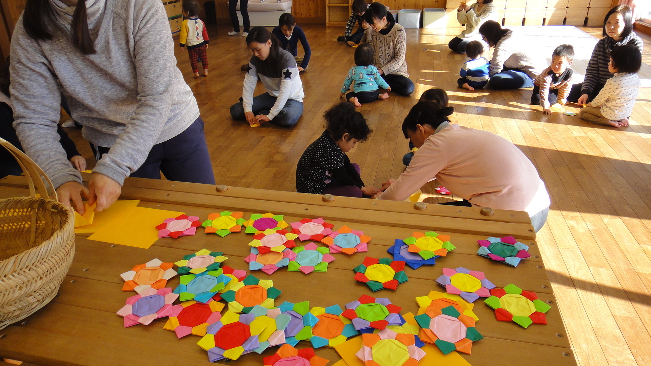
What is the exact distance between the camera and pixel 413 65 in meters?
5.11

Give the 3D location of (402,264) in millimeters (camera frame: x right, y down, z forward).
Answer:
(167, 176, 903)

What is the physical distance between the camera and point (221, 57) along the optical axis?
229 inches

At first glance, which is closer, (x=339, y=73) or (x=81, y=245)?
(x=81, y=245)

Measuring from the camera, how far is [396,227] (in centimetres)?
105

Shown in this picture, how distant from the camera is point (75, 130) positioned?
131 inches

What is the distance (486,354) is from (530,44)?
6.22m

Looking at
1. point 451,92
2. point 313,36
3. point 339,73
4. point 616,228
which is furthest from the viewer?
point 313,36

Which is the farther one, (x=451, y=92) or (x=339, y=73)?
(x=339, y=73)

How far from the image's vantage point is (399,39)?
13.4 ft

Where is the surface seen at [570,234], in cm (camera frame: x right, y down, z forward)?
(115, 24, 196)

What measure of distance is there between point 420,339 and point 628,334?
114 cm

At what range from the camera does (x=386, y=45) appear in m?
4.16

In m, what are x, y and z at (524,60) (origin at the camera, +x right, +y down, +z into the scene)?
(1.98, -1.22, 4.16)

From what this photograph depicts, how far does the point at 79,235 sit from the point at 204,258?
37cm

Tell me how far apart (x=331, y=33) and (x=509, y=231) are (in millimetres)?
7128

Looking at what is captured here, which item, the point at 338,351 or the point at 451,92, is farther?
the point at 451,92

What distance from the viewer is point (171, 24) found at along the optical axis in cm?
737

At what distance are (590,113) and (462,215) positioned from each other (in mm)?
2876

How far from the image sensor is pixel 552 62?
359cm

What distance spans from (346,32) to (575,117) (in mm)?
3871

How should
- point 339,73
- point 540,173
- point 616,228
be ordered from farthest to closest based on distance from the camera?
point 339,73 → point 540,173 → point 616,228

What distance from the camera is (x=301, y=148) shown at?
9.81 ft
